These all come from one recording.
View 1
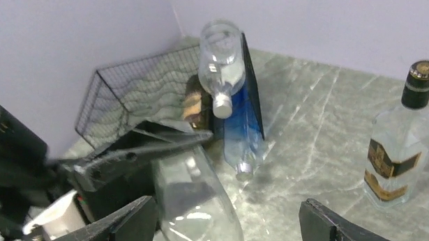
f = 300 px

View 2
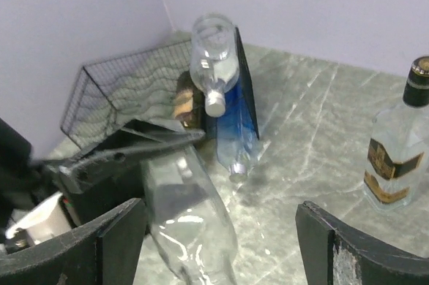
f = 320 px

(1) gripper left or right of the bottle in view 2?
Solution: left
